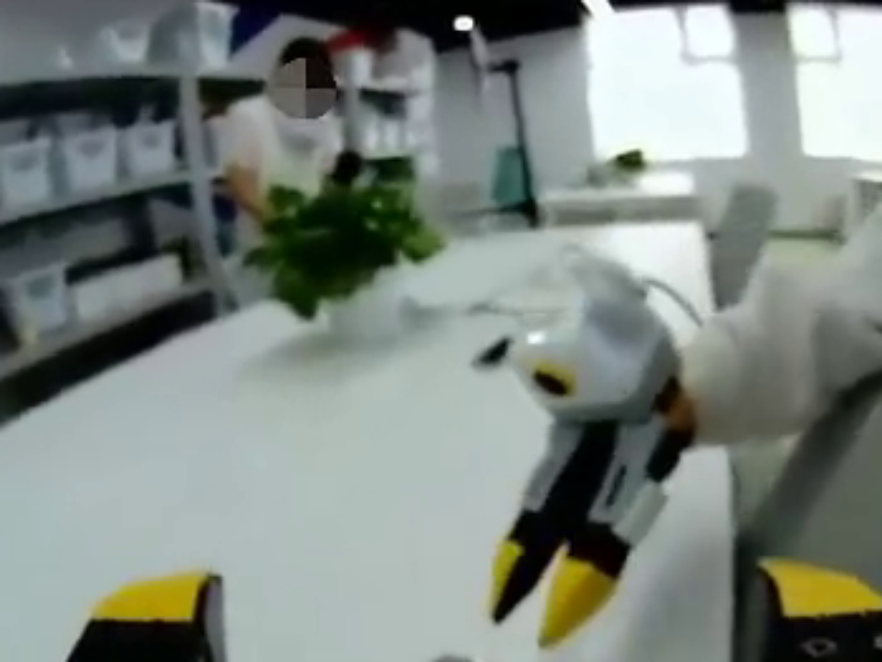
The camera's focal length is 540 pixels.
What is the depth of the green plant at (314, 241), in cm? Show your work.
True size: about 28.7 cm
Edge pixels: (261, 269), (407, 193)
Size in pixels = sqrt((407 - 261)^2 + (269 - 193)^2) = 165 px
Depth = focal length * true size / size in pixels = 540 * 28.7 / 165 = 93.9 cm
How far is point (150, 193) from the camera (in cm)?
236.1
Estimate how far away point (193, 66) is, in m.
2.13
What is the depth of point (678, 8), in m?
4.23
